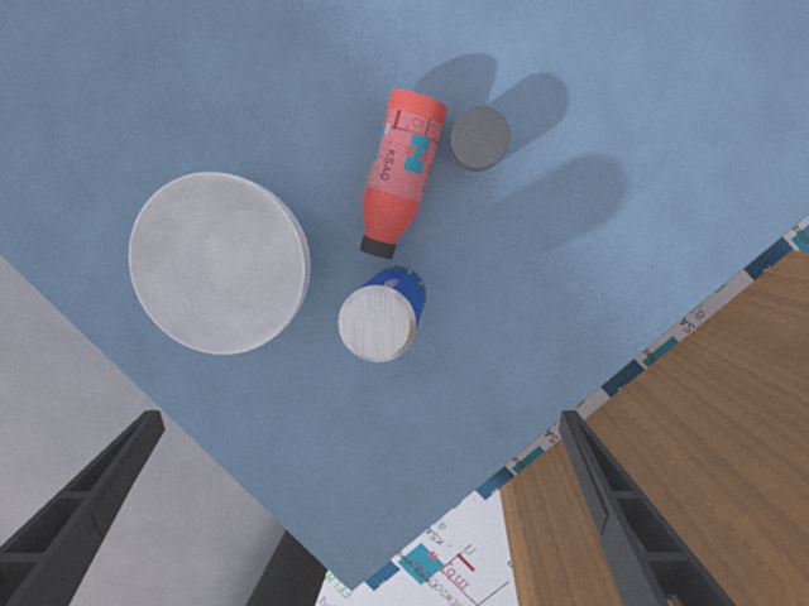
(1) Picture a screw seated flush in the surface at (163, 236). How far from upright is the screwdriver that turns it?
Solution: 70 degrees
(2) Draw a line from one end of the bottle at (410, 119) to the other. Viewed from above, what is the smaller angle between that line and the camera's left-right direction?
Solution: 73 degrees
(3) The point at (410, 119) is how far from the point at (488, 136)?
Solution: 63 millimeters
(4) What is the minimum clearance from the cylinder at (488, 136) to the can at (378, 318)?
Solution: 101 millimeters
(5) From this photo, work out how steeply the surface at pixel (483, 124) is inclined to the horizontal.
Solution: 0 degrees
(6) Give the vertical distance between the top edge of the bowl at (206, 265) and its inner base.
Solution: 69 millimeters
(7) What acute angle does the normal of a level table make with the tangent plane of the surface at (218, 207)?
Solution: 36 degrees
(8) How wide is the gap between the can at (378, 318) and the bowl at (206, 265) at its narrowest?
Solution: 43 millimeters
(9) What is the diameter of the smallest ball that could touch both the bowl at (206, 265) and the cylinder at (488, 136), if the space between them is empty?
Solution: 138 millimeters
